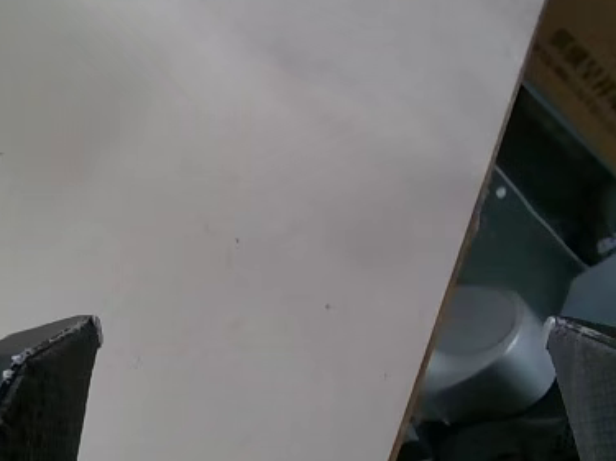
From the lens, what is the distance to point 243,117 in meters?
0.194

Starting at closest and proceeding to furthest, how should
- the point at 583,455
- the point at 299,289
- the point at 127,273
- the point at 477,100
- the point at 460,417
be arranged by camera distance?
the point at 583,455, the point at 127,273, the point at 299,289, the point at 477,100, the point at 460,417

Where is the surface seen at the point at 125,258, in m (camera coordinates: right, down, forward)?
(-0.042, 0.006, 0.147)

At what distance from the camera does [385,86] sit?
243 millimetres

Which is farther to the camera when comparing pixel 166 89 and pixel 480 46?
pixel 480 46

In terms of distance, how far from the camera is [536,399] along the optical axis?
0.335 metres

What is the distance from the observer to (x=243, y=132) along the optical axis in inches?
7.49

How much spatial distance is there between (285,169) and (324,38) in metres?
0.071

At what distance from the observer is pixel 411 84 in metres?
0.252

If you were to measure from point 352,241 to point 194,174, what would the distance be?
0.164ft

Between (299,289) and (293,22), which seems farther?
(293,22)

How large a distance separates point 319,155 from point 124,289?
0.274 feet

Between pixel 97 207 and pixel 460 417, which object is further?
pixel 460 417

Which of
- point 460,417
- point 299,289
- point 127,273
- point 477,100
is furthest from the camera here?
point 460,417

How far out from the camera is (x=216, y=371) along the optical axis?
143 mm

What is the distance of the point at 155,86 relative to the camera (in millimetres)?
182

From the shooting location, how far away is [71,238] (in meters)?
0.142

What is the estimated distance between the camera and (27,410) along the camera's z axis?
0.223ft

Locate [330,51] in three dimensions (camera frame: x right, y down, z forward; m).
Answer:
(0.008, -0.063, 0.236)

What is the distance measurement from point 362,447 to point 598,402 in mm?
76

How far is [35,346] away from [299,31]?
0.181 metres

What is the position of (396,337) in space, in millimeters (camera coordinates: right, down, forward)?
(24, 30, 181)
